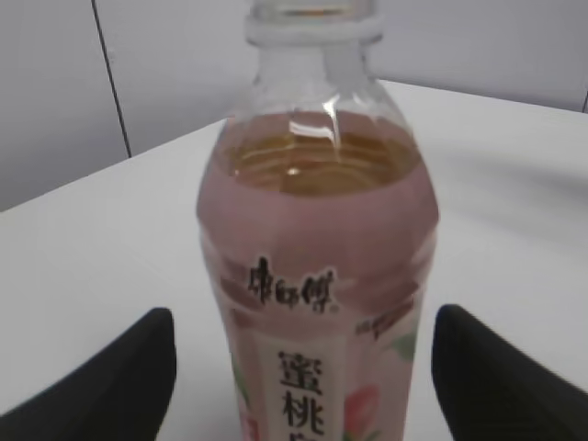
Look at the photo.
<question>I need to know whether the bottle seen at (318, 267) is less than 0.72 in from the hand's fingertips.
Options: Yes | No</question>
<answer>No</answer>
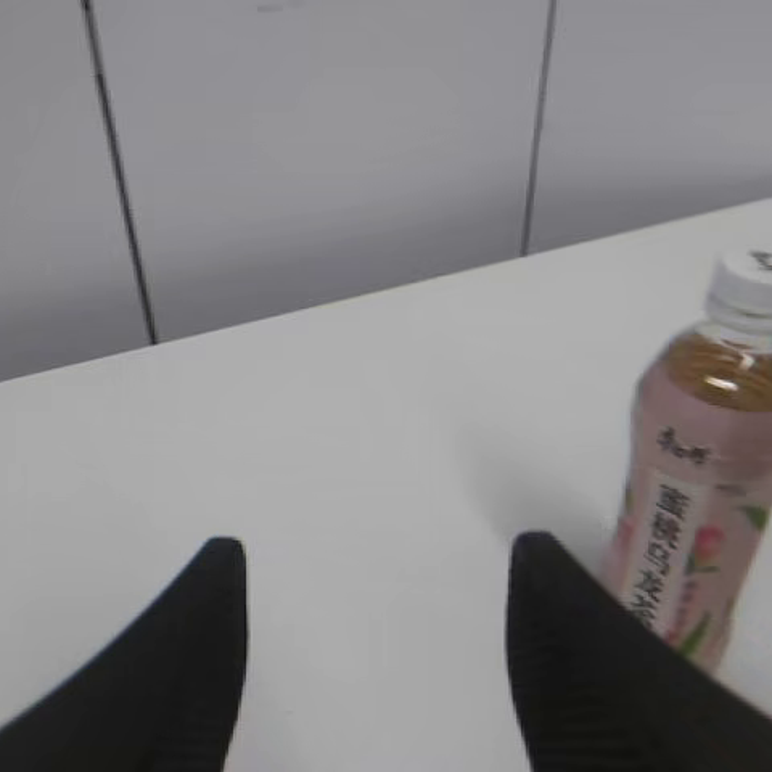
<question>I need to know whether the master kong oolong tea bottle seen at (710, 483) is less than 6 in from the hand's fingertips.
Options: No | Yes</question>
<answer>No</answer>
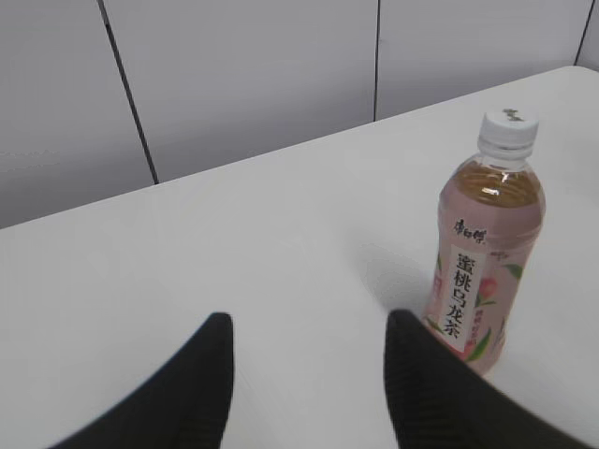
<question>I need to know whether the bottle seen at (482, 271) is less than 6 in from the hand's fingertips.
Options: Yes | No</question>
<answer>No</answer>
